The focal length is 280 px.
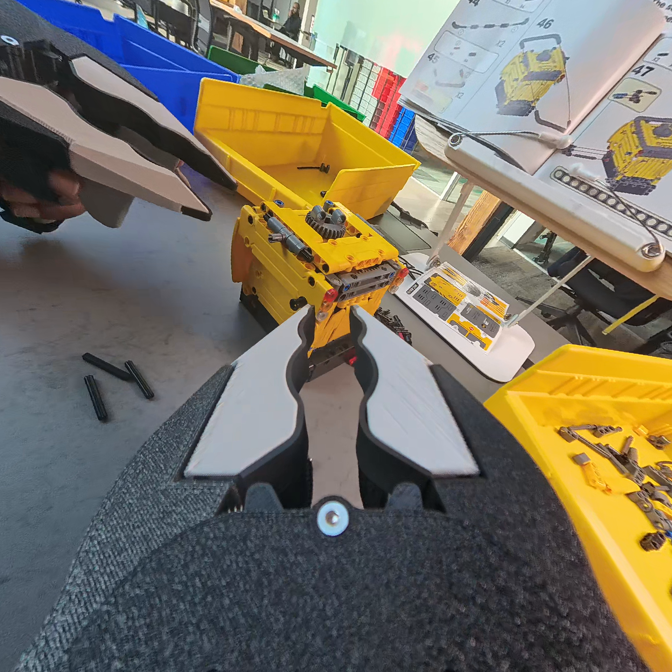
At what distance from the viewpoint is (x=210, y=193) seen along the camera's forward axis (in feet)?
1.238

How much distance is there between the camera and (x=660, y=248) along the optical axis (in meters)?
0.214

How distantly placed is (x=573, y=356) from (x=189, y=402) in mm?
249

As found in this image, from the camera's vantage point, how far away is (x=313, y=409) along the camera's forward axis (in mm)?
213

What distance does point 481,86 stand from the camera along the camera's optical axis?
27.5 cm

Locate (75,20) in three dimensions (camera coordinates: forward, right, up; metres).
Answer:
(0.394, -0.364, 0.441)

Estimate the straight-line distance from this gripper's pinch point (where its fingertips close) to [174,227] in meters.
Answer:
0.251

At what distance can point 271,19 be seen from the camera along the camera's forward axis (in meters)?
4.794

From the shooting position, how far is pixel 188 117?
0.393m

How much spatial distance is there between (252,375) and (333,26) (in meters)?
6.563

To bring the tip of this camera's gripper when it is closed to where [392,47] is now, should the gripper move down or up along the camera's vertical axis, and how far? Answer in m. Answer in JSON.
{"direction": "up", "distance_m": 3.974}

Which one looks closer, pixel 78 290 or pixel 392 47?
pixel 78 290

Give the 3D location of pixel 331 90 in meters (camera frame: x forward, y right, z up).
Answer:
(4.924, -0.070, 4.294)

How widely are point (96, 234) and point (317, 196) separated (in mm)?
326

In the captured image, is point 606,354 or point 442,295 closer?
point 606,354

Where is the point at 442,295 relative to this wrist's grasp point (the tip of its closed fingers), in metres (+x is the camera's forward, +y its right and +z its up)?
(0.229, 0.145, 0.040)

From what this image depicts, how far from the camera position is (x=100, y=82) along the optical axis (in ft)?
0.533

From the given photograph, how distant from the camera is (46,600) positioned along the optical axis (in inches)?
4.44

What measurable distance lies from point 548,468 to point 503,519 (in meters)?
0.179

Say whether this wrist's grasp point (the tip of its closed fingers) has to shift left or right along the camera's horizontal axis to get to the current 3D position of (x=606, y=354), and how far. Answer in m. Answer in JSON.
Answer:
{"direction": "right", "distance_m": 0.207}

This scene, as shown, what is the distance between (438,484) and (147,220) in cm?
35.5

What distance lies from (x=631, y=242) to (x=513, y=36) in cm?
22.1

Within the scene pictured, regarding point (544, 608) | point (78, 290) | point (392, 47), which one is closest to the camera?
point (544, 608)

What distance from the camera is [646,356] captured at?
237 mm

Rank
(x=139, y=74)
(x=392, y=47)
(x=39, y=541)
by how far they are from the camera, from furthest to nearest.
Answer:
(x=392, y=47) → (x=139, y=74) → (x=39, y=541)

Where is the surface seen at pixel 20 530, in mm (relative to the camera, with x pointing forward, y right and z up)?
(123, -137, -85)

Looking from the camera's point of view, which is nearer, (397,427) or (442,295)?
(397,427)
